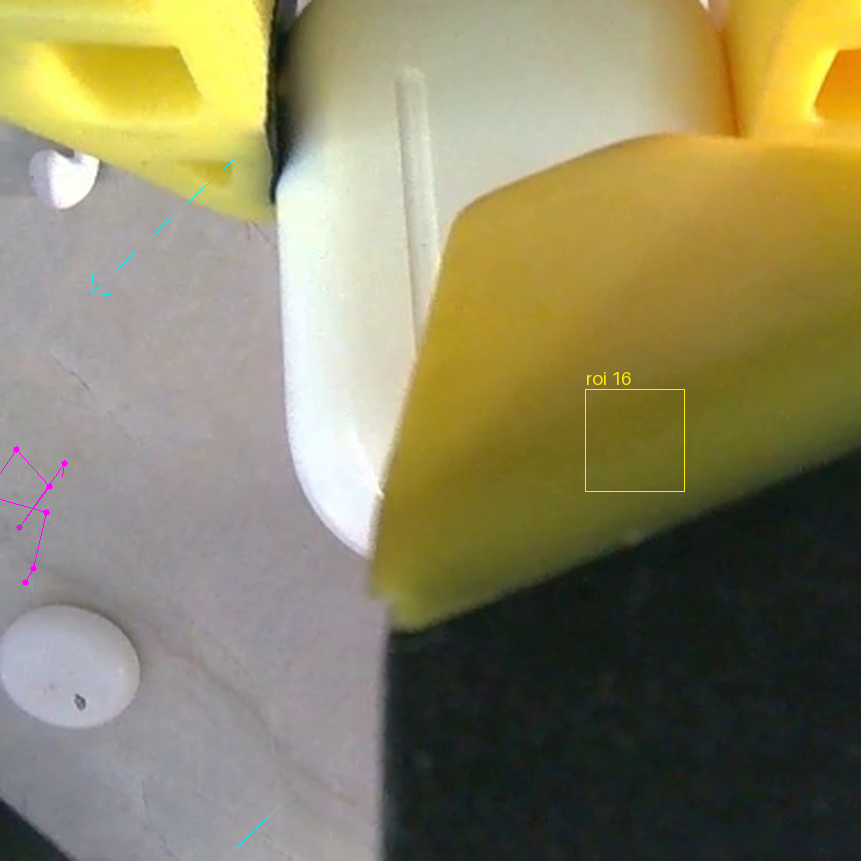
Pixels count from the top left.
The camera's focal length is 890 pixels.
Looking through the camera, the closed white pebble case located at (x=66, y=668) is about twelve inches away.
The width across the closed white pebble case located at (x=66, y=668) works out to two inches.
